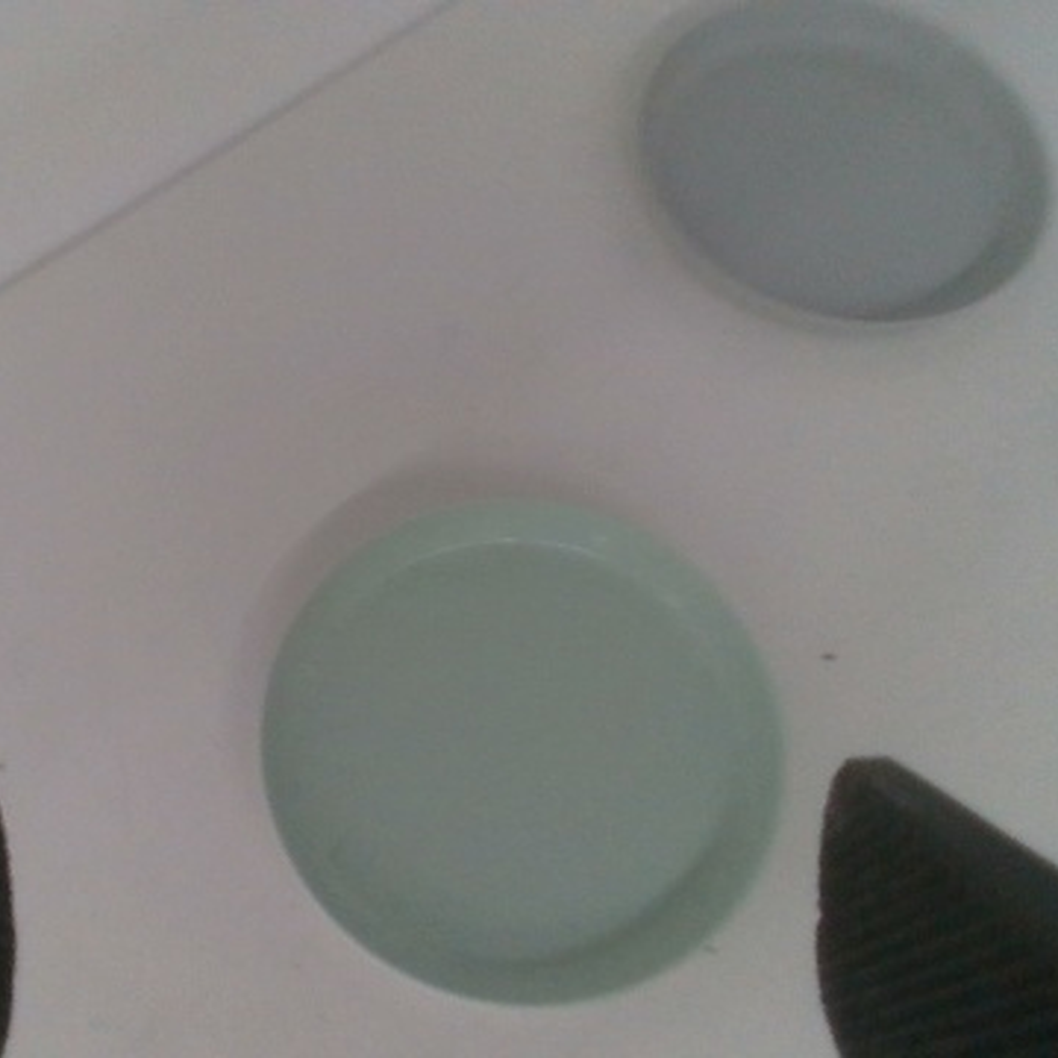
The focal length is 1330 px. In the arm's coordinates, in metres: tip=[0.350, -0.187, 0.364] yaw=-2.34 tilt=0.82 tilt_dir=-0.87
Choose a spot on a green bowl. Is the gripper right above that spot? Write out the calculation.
Green bowl: at (518, 745)
Where the gripper would land: below the image
Gap right in the image ≈ 0.082 m
Gap up in the image ≈ 0.115 m
Image right, in the arm's axes = (cos(yaw), sin(yaw)) = (cos(-2.34), sin(-2.34)) = (-0.696, -0.718)
Image up, in the arm's axes = (-sin(yaw), cos(yaw)) = (0.718, -0.696)
Move = gap right · image right + gap up · image up = 0.082 · (-0.696, -0.718) + 0.115 · (0.718, -0.696) = (0.025, -0.139) m
Goal = tip + move = (0.350, -0.187) + (0.025, -0.139) = (0.375, -0.326) m
Distance to move = √(0.025² + (-0.139)²) = 0.141 m
Lined up (within 0.02 m)? 0.141 ≥ 0.02, so no
